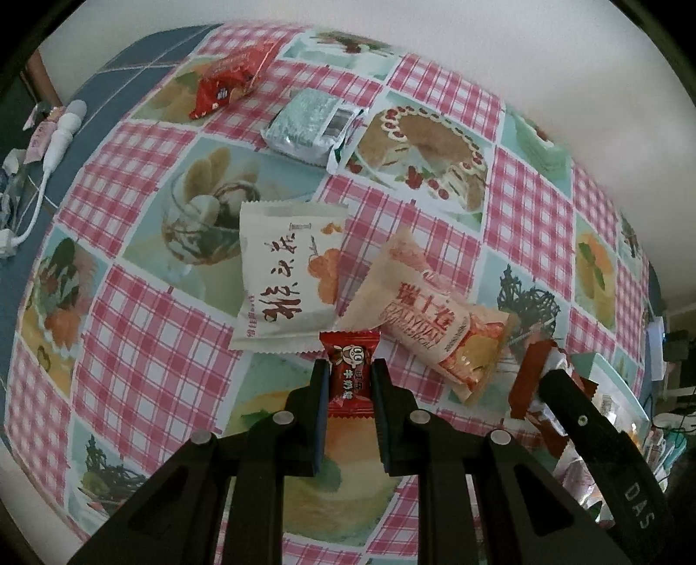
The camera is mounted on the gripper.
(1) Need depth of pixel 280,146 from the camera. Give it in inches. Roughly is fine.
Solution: The camera is 6 in from pixel 280,146.
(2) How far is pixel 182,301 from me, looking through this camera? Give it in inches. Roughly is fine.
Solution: Pixel 182,301 sits about 5 in away.
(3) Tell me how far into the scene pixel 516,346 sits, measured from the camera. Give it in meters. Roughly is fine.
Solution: That's 0.17 m.
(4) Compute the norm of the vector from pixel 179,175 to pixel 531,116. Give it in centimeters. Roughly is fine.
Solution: Roughly 40 cm.
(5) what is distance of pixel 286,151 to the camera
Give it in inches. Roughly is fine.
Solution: Approximately 6 in.
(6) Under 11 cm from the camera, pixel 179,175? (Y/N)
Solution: N
